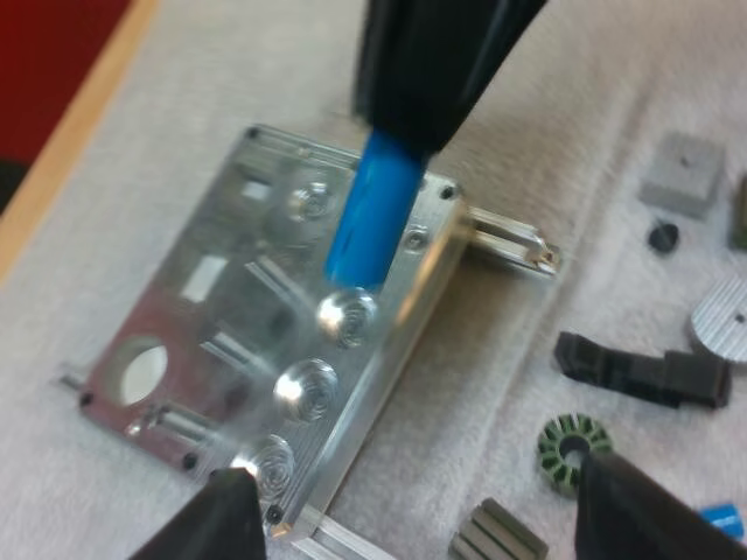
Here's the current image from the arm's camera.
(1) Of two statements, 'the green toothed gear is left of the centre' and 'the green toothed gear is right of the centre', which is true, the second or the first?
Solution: The second.
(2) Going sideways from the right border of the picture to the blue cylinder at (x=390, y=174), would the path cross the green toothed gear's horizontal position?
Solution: Yes.
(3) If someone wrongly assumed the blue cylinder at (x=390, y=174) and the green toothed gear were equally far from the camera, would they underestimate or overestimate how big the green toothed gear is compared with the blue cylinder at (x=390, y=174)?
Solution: Underestimate.
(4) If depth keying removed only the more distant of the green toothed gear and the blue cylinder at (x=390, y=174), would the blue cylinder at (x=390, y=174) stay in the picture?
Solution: Yes.
